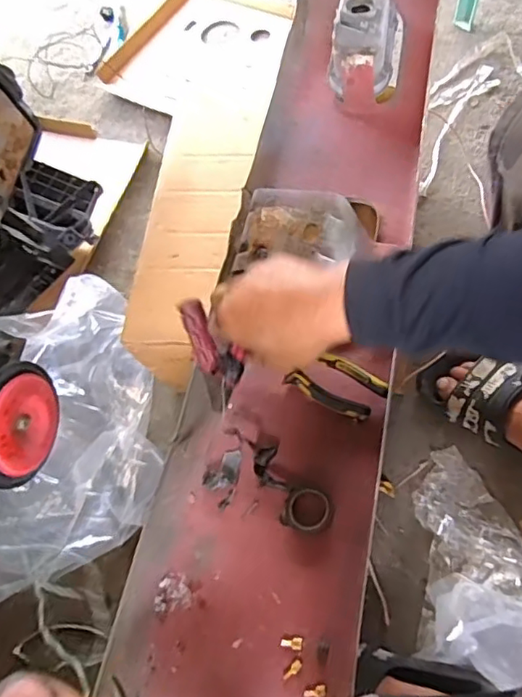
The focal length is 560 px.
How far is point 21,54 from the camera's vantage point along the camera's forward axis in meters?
1.230

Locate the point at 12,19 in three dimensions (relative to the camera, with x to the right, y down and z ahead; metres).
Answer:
(-0.534, -0.736, 1.311)

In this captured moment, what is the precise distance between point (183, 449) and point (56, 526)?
10.90 inches

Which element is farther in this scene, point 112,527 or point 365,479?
point 112,527

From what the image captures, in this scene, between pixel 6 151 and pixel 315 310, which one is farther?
pixel 6 151

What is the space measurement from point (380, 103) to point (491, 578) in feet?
2.131

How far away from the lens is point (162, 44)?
3.834 ft

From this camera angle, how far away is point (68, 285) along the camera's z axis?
0.885 m

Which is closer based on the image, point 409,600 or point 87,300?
point 409,600

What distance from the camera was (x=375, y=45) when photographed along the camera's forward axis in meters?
0.683

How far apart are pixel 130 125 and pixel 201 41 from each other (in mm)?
253

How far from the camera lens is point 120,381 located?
34.04 inches

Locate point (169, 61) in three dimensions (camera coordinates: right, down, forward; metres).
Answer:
(-0.174, -0.583, 1.137)

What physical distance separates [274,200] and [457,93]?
0.631 m

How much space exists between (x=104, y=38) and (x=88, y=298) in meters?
0.661

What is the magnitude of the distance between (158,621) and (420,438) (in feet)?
1.290

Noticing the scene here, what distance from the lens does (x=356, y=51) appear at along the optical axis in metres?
0.692

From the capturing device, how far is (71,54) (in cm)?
118.5

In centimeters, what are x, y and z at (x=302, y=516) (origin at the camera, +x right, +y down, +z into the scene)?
(4.9, 16.6, 58.4)

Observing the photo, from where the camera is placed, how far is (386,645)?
69.1cm

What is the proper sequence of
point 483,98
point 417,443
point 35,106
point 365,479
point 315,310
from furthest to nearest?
point 35,106 > point 483,98 > point 417,443 > point 365,479 > point 315,310

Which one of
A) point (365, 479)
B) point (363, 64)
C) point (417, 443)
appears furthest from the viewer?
point (417, 443)

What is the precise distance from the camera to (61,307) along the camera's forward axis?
0.865 meters
